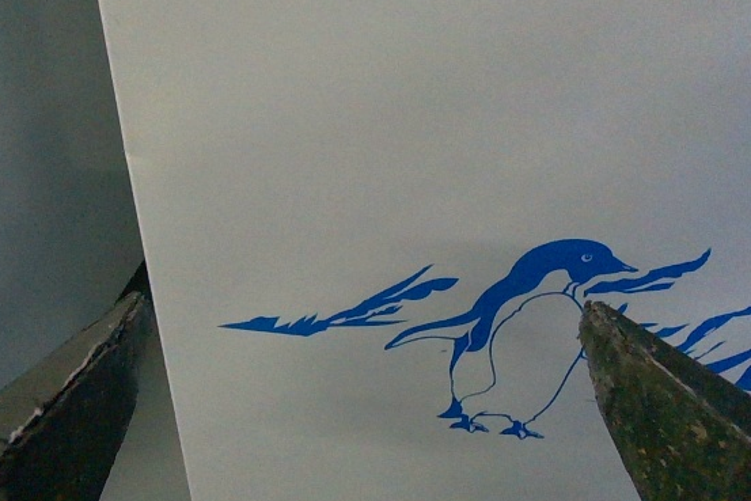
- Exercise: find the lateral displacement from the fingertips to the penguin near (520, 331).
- 3.3 inches right, more or less.
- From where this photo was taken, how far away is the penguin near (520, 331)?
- That's 9.5 inches.
